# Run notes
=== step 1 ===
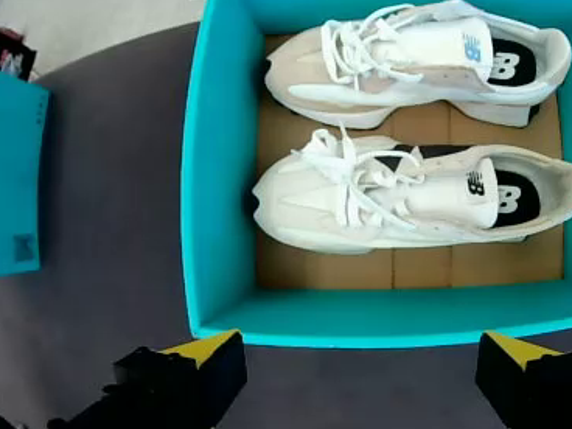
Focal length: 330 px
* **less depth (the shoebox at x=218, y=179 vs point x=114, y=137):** the shoebox at x=218, y=179
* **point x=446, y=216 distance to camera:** 21.8 centimetres
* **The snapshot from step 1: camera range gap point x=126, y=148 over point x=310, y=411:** 5.2 centimetres
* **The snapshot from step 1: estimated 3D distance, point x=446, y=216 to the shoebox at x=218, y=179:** 17.8 centimetres
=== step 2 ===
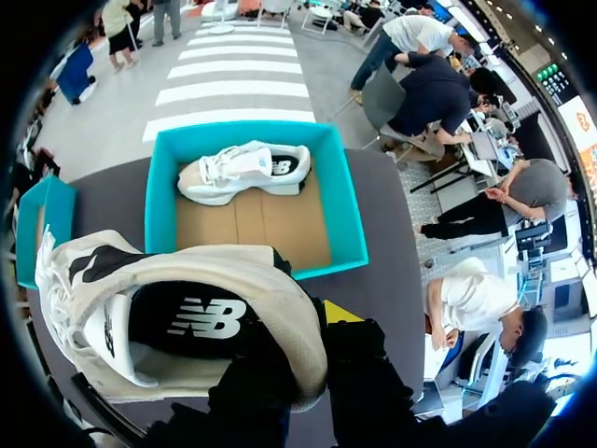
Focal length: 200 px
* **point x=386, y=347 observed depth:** 47.4 centimetres
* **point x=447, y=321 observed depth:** 77.9 centimetres
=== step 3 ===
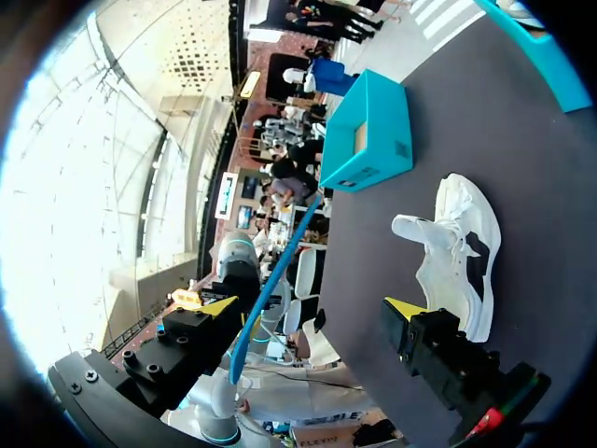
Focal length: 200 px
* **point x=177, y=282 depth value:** 538.9 centimetres
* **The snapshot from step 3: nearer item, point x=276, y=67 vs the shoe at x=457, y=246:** the shoe at x=457, y=246
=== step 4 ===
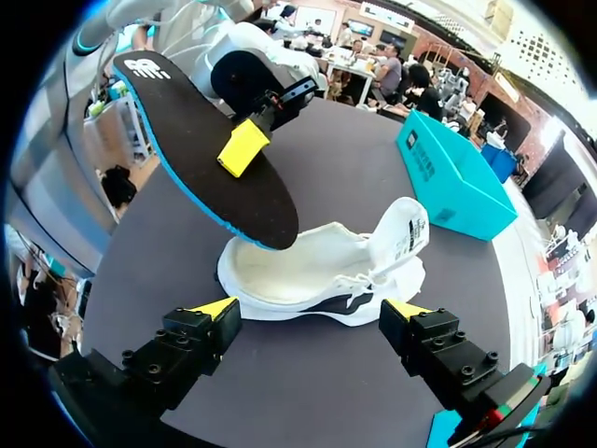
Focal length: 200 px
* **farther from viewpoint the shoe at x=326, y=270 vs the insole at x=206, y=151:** the shoe
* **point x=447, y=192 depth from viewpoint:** 32.8 centimetres
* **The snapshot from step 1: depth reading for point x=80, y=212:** 41.9 centimetres
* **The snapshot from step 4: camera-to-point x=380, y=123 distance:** 66.7 centimetres
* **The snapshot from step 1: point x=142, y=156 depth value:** 39.1 centimetres
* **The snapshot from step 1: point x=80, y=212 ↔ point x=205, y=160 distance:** 31.2 centimetres
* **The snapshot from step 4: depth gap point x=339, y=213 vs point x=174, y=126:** 27.3 centimetres
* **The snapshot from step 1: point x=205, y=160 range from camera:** 23.7 centimetres
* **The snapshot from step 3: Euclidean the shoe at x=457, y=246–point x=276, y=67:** 724.5 centimetres
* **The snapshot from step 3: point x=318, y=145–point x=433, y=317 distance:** 194.5 centimetres
